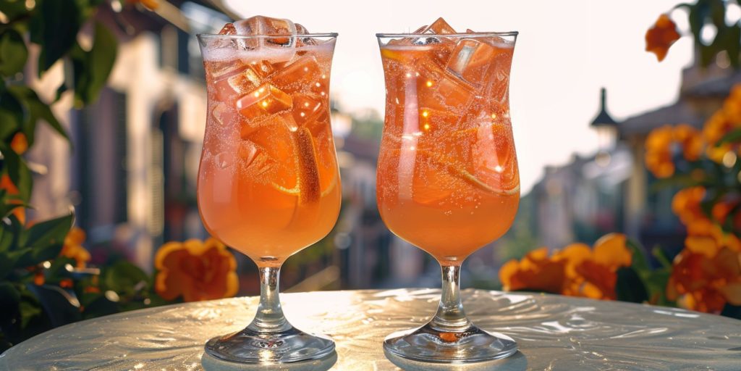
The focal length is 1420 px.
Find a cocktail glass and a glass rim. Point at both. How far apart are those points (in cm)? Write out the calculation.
Cocktail glass: at (448, 171), depth ≈ 85.0 cm
Glass rim: at (453, 34), depth ≈ 83.7 cm
Difference across the image ≈ 8.0 cm
Depth difference = 85.0 − 83.7 = 1.3 cm
Total distance = √(difference across the image² + depth difference²) = √(8.0² + 1.3²) = 8.1 cm
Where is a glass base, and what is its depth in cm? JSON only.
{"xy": [450, 346], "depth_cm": 84.8}
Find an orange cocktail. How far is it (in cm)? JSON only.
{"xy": [269, 167], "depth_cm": 85.5}
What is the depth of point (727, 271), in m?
1.05
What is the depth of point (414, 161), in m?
0.86
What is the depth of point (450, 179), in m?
0.85
